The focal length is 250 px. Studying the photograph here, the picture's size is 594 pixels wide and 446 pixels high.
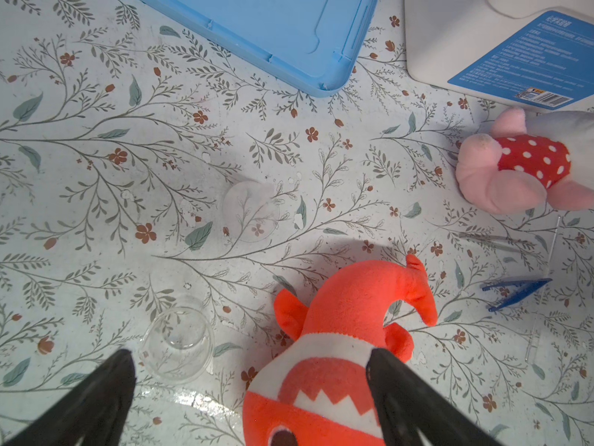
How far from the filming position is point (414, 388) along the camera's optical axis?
0.081 m

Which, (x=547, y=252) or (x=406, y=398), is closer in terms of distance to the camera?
(x=406, y=398)

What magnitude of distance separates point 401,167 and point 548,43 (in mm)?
171

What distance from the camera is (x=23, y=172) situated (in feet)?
0.613

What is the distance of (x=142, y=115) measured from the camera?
0.232 metres

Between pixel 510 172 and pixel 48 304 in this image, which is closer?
pixel 48 304

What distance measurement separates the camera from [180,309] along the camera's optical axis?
22.0 centimetres

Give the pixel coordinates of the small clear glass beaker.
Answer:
[176,344]

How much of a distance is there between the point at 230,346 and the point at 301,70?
0.295 m

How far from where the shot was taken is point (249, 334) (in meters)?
0.240

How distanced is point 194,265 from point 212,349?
0.076m

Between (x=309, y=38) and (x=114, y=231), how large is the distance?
30.3cm

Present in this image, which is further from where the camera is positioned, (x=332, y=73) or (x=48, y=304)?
(x=332, y=73)

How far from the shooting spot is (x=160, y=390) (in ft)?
0.674

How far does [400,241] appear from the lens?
12.54 inches

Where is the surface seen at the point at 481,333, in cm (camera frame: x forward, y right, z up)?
(33.9, 21.3, -12.2)

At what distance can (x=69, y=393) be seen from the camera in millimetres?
60

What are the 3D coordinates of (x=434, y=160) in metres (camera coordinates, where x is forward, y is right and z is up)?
(0.357, 0.172, 0.076)
